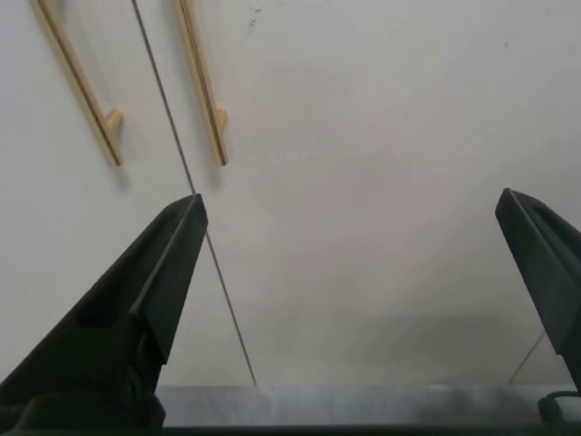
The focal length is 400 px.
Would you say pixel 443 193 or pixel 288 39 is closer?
pixel 288 39

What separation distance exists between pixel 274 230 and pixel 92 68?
0.630 ft

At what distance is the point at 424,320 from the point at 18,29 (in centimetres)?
47.4

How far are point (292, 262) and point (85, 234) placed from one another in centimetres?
20.2

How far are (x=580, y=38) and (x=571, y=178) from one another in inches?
4.93

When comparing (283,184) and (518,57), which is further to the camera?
(283,184)

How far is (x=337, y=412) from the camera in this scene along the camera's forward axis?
72.6 cm

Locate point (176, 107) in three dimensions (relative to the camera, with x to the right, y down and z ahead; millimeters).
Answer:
(-80, -79, 289)

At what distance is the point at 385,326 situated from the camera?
1.636ft

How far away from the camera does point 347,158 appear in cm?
31.2

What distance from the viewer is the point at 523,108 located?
0.272 meters

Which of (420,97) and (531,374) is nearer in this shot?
(420,97)

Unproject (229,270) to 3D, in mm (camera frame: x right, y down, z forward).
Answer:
(-64, 57, 426)

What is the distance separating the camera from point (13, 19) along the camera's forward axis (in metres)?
0.253

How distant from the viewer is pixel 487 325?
19.06 inches

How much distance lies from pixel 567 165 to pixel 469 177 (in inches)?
3.17

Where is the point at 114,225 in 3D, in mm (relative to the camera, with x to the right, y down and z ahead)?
(-163, 8, 382)

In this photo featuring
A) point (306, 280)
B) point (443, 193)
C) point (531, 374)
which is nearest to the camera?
point (443, 193)

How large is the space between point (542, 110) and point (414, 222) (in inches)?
5.45

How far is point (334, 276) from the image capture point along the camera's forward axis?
1.394 feet

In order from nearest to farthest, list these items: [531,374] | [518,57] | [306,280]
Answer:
[518,57], [306,280], [531,374]

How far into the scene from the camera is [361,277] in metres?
0.424

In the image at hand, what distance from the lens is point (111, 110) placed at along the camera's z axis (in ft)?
0.965
